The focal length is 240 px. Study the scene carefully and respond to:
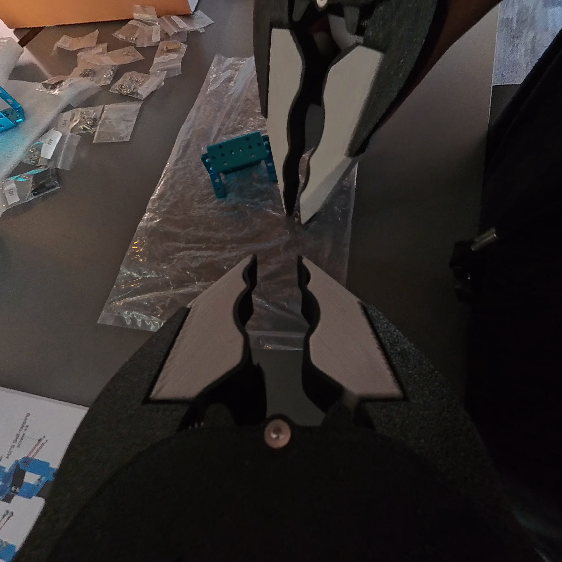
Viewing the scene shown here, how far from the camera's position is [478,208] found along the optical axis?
7.02 inches

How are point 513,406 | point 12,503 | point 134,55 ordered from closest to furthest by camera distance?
point 513,406, point 12,503, point 134,55

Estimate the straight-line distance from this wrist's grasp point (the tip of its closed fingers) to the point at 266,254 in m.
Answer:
0.031

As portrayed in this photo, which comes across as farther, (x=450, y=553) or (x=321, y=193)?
(x=321, y=193)

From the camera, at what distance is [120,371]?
69 millimetres

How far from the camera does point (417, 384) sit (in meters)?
0.066

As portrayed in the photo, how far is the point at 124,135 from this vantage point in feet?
0.795

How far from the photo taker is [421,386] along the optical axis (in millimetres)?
65

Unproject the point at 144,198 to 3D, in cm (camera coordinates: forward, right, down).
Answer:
(21.2, -12.3, -7.4)

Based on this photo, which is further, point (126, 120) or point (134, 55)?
point (134, 55)

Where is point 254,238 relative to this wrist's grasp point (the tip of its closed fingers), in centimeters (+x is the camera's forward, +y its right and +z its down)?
(3.5, -2.1, -2.0)

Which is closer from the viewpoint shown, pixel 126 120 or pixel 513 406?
pixel 513 406

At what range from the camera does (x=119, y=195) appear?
21.6 centimetres

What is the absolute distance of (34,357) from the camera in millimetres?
170

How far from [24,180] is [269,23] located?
265mm

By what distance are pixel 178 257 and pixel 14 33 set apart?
481mm

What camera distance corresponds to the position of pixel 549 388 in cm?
9.5

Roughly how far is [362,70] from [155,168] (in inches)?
7.70

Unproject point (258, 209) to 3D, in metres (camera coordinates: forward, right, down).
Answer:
(0.197, -0.018, -0.059)

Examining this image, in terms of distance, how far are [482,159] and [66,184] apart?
373mm

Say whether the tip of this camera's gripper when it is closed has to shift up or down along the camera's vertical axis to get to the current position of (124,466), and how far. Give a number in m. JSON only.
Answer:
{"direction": "down", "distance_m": 0.051}

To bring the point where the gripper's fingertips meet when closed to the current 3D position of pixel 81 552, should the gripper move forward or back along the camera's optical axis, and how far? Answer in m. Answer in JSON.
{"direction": "back", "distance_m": 0.116}

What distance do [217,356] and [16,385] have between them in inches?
7.63

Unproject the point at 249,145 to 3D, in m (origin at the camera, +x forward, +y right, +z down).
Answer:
(0.176, -0.024, -0.101)

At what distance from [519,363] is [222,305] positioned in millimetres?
138

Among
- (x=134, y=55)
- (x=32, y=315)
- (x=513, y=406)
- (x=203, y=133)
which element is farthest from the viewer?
(x=134, y=55)

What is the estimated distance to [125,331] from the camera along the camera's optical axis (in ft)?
0.560
